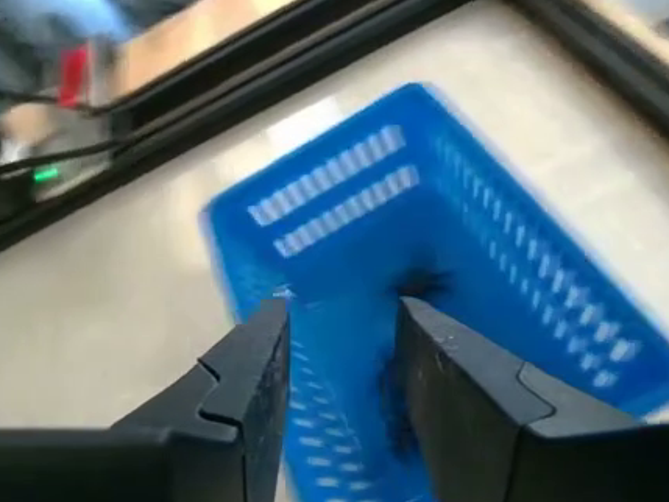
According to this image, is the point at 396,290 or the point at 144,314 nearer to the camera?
the point at 396,290

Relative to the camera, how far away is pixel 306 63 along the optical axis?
0.324 metres

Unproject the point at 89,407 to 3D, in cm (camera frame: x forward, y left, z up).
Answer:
(26.3, 13.0, -8.3)

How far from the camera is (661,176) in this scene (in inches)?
8.88

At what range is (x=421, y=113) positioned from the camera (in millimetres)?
225

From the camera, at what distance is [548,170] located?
0.806 feet

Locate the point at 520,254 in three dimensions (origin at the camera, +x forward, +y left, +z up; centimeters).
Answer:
(19.9, -7.1, -0.1)

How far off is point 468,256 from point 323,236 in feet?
0.234

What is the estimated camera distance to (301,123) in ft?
1.053

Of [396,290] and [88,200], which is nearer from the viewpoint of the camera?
[396,290]

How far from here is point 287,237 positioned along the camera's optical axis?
0.818ft

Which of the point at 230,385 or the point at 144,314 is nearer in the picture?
the point at 230,385

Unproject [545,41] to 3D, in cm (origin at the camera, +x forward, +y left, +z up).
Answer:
(28.9, -11.9, 11.8)

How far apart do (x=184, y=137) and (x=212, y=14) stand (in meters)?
0.165

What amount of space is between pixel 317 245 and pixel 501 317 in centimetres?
9.5

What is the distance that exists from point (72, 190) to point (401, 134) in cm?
24.0

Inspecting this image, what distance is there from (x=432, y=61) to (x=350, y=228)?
12.8 cm

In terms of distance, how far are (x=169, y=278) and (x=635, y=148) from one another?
0.815 feet

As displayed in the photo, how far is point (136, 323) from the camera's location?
0.283 metres

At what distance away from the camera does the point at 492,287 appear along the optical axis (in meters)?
0.218

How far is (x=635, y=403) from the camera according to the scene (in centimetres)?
13.8

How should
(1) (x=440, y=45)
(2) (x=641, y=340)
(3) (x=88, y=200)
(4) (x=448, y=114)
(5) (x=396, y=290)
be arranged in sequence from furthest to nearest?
(3) (x=88, y=200) → (1) (x=440, y=45) → (5) (x=396, y=290) → (4) (x=448, y=114) → (2) (x=641, y=340)

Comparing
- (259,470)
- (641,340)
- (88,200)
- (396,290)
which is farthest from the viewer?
(88,200)
